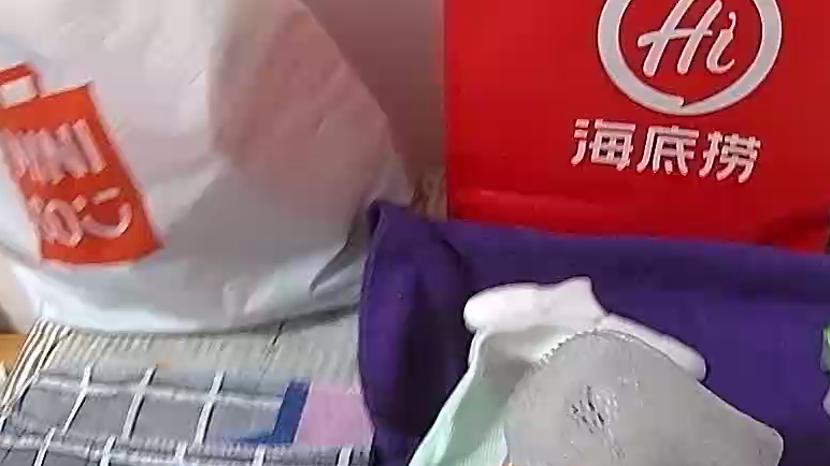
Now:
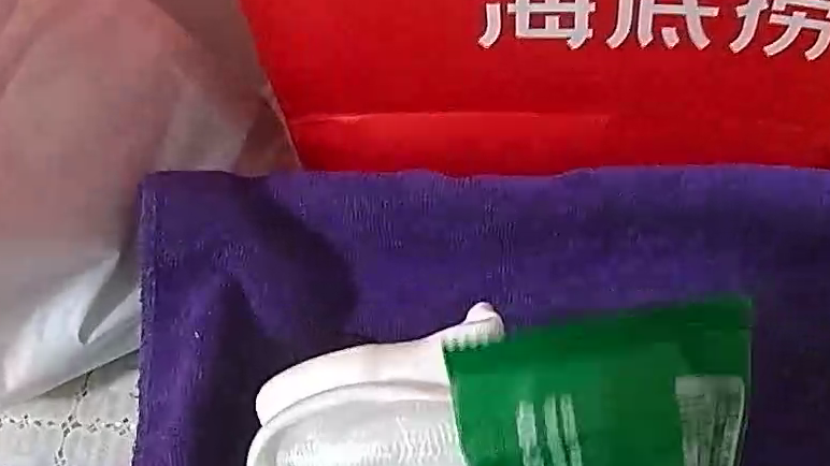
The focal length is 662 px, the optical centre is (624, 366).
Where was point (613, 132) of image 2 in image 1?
[633, 216]
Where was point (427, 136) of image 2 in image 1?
[531, 209]
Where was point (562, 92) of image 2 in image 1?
[609, 192]
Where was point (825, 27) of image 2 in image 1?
[748, 164]
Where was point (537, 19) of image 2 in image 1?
[603, 152]
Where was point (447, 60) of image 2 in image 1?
[551, 167]
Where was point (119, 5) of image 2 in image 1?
[366, 99]
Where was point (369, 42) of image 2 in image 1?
[512, 152]
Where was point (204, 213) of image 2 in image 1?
[410, 228]
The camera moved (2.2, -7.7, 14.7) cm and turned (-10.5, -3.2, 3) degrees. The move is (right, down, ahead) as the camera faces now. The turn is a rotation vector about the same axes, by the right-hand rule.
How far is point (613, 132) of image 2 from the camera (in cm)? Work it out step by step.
Match in image 1: (633, 216)
Lens distortion: too large to triangulate
Depth by eye ≈ 18.7 cm
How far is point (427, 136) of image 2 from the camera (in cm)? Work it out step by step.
Match in image 1: (531, 209)
Lens distortion: too large to triangulate
Depth by eye ≈ 18.4 cm
